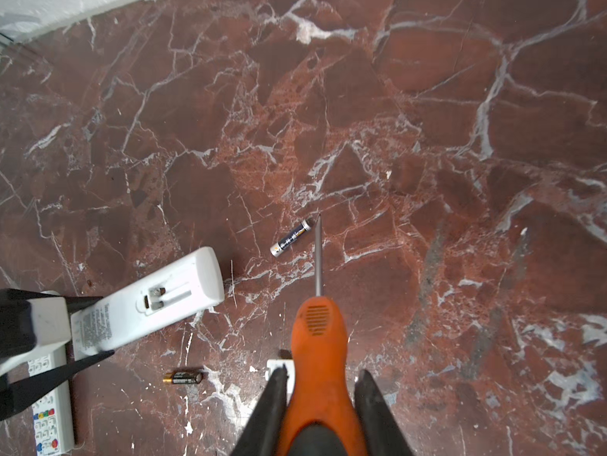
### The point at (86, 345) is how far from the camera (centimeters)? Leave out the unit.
26.6

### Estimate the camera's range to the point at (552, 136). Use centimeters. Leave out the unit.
17.4

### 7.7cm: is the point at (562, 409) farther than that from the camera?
yes

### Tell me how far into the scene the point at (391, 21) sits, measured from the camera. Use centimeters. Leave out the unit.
23.2

